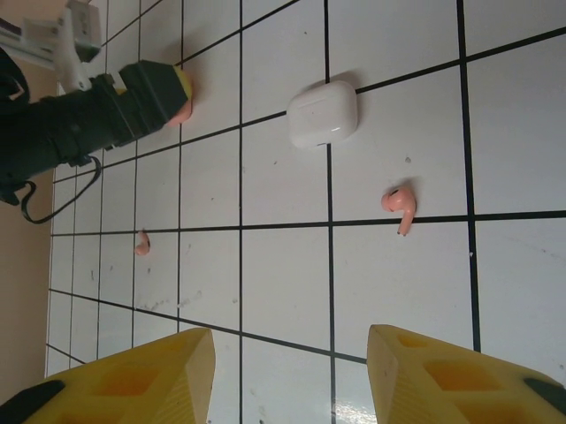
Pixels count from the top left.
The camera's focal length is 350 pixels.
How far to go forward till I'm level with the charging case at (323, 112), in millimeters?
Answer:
The charging case at (323, 112): 202 millimeters.
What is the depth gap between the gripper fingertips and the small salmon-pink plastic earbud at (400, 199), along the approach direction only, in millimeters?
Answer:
141 millimeters.
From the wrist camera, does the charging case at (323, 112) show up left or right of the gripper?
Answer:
Right!
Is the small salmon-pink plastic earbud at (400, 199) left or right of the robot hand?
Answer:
Right, I think.
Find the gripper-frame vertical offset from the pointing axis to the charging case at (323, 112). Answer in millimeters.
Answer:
The gripper should go 25 millimeters up.
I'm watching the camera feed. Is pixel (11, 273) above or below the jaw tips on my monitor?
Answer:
In the picture, pixel (11, 273) is above the jaw tips.
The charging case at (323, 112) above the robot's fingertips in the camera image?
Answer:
Yes.
